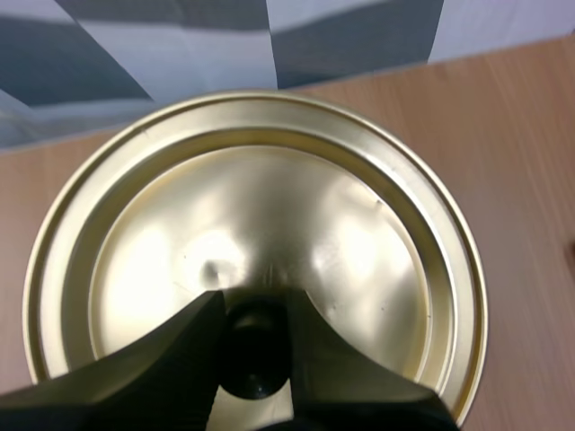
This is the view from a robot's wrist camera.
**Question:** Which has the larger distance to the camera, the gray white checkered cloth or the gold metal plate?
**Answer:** gray white checkered cloth

